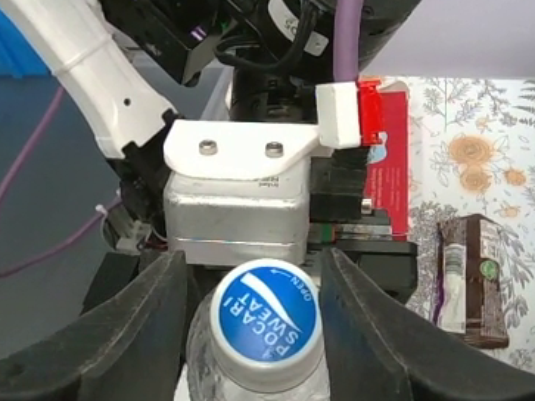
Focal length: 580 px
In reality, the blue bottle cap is 3 cm wide.
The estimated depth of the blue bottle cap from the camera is 14 cm.
